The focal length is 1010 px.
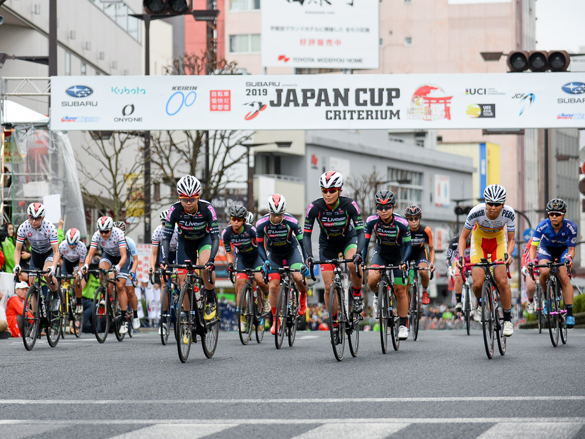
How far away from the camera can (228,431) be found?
6.19 meters

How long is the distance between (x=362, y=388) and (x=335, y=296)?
2.67 m

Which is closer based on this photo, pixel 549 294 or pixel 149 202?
pixel 549 294

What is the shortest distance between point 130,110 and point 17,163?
3.26 m

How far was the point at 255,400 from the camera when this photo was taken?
7604 millimetres

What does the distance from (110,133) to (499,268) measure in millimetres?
21567

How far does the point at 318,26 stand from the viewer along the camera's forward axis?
3713 cm

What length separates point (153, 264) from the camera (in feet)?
47.9

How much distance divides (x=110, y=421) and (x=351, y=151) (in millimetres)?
63755

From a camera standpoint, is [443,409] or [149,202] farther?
[149,202]

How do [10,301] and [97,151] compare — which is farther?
[97,151]

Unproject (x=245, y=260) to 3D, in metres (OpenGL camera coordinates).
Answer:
(-0.71, -0.61, -15.28)

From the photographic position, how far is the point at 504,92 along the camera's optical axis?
84.6ft

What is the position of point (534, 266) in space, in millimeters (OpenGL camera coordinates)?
(3194, -616, -13372)

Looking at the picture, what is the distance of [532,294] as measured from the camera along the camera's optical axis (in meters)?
17.6

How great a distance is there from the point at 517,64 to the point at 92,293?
12091 millimetres

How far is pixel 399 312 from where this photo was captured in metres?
13.2

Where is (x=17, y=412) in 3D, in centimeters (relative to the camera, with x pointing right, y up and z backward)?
(-193, -136, -711)

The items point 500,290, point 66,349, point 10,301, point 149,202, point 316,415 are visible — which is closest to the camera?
point 316,415

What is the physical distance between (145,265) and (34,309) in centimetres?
1465

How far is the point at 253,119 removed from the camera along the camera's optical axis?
84.4 ft

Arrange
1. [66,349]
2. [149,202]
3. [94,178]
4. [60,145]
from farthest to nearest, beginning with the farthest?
1. [94,178]
2. [149,202]
3. [60,145]
4. [66,349]

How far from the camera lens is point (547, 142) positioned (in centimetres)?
3898
